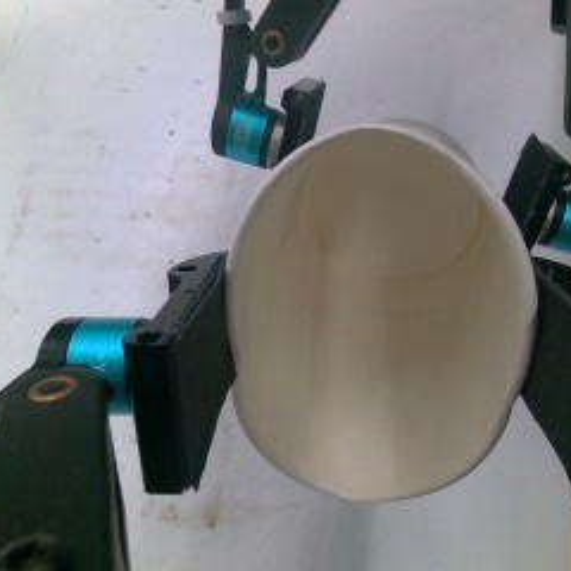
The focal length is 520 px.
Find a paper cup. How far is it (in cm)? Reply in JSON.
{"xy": [381, 281], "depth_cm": 14.3}
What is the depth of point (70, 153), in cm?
25.8
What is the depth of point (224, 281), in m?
0.10
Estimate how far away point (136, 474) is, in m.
0.21
